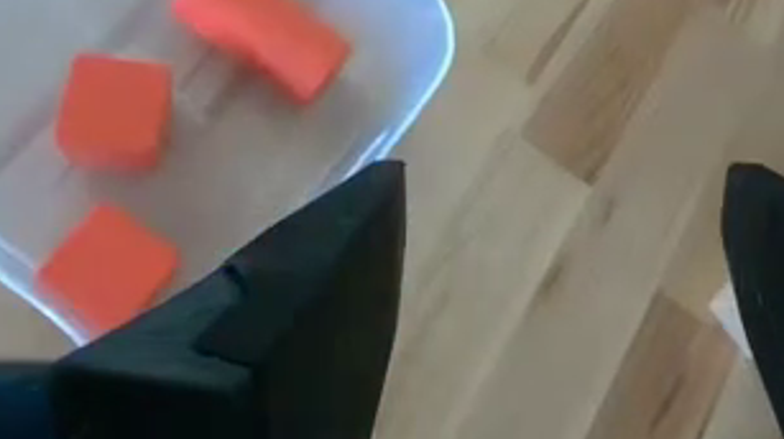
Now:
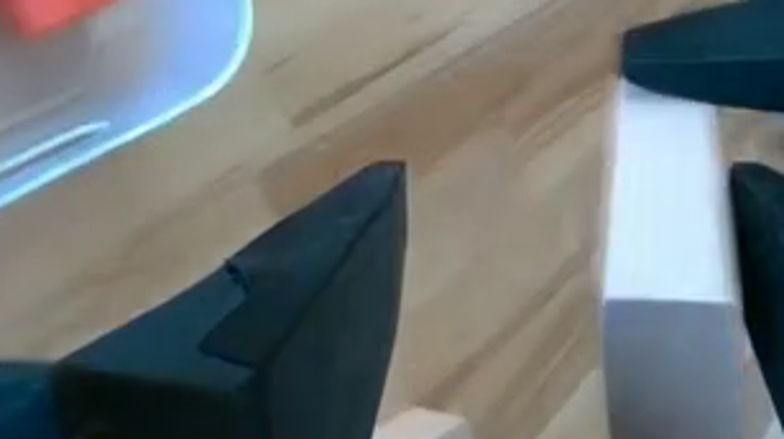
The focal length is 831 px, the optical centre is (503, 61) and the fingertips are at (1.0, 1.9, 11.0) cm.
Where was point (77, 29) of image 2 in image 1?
[337, 84]
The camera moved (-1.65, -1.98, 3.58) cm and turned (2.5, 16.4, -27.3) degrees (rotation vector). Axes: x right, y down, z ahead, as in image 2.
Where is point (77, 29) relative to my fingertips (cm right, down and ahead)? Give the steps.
In image 1: (337, 84)
Lens distortion: small
With the camera's turn undone = (337, 84) rotated by (-2.5, -16.4, 27.3) degrees = (77, -24)
Parallax in y = -24 − 29 = -53 px
Pixels from centre = -24 − 61 = -85 px
Depth = (focal length × move down − pixels from centre × move ahead) / parallax = (831 × (-1.98) − (-85) × 3.58) / (-53) = (-1645.38 − (-304.3)) / (-53) = -1341.08 / (-53) = 25.3 cm
Right of the camera = (x − centre x) × depth / focal length = (77 − 503) × 25.3 / 831 = -13.0 cm
Down from the camera = (y − centre y) × depth / focal length = (29 − 61) × 25.3 / 831 = -1.0 cm
From the fingertips = (right, down, depth) − fingertips = (-13.0, -1.0, 25.3) − (1.0, 1.9, 11.0) = (-14.0, -2.9, 14.3) cm
Is that point where the fingertips would close? no
